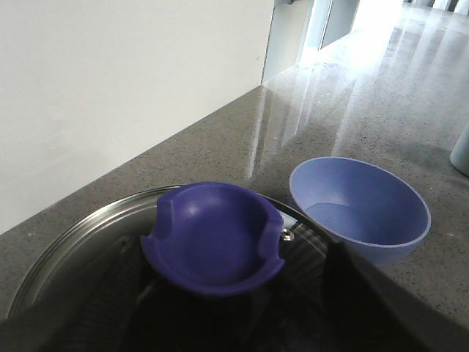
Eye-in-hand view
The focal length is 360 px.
| lateral gap from the fingertips to the lighter blue bowl at (362, 203) | right 165 mm |
| the lighter blue bowl at (362, 203) approach-axis distance ahead of gripper | 309 mm |
